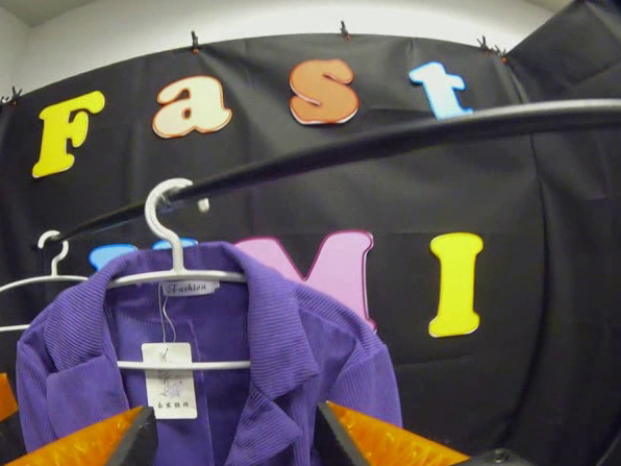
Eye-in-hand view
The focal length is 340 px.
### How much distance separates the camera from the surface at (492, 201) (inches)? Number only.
34.0

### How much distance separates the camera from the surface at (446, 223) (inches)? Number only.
33.0

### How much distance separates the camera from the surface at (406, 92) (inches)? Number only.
36.1

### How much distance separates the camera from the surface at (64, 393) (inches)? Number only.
8.0

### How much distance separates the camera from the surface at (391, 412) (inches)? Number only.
11.0

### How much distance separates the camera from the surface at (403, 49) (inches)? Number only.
38.1

